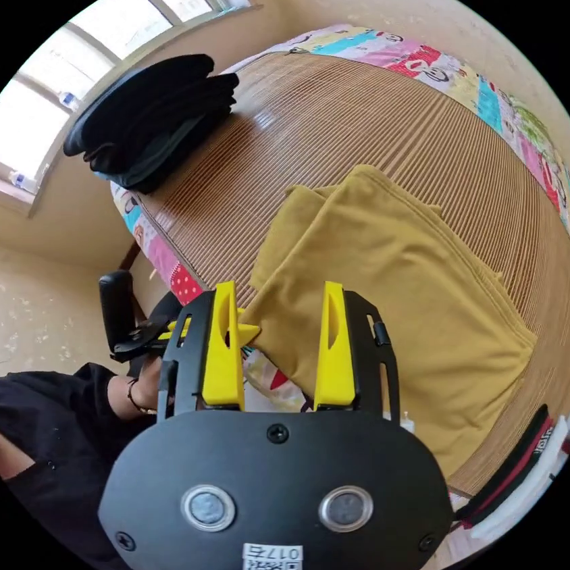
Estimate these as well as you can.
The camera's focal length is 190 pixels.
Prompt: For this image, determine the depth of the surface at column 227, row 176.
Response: 339 mm

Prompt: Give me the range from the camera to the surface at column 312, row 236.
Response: 260 mm

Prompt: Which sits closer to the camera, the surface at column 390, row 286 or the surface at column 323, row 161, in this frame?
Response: The surface at column 390, row 286

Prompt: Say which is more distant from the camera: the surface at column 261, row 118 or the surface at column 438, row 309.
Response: The surface at column 261, row 118

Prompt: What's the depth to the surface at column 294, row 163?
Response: 312 mm

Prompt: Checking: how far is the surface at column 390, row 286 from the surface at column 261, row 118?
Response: 472 mm

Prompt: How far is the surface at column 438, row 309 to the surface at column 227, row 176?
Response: 437 mm

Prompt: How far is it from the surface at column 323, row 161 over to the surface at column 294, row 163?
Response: 54 mm

